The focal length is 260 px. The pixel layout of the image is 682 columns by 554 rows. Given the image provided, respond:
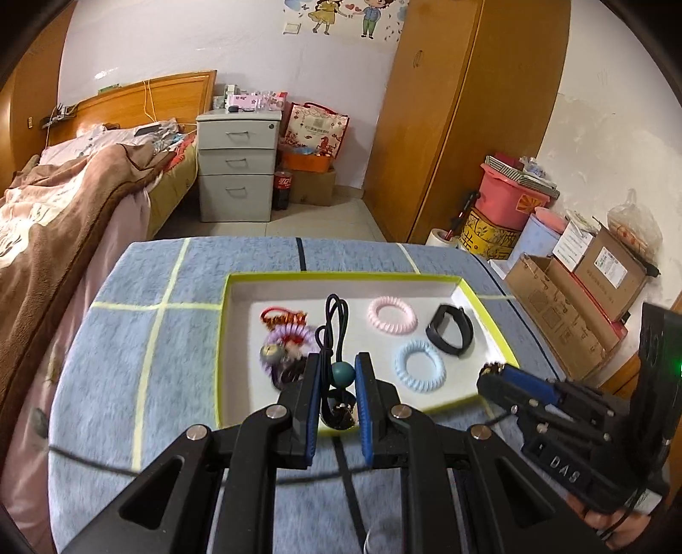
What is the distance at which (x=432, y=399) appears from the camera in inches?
8.27

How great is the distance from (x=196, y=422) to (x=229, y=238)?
0.242 m

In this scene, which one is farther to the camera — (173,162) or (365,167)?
(365,167)

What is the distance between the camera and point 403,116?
3.569 ft

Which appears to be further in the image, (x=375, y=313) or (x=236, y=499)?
(x=375, y=313)

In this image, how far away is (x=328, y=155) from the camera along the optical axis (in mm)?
1392

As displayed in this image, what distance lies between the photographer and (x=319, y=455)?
0.163m

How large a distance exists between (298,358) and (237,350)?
0.057 m

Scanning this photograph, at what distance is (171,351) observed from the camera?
194 millimetres

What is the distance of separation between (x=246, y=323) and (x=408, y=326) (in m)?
0.160

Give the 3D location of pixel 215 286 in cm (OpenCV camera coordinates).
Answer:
(-13.0, -0.8, 26.1)

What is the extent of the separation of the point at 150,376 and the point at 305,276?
0.175m

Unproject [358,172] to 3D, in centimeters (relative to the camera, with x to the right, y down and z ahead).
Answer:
(14.9, -82.8, 166.2)

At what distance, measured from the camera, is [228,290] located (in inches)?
8.93

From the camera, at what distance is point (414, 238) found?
3.722ft

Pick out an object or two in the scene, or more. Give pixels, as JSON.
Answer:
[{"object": "cord", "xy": [337, 324]}]

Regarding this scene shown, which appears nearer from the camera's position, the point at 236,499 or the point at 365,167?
the point at 236,499

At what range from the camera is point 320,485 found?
14.6 cm
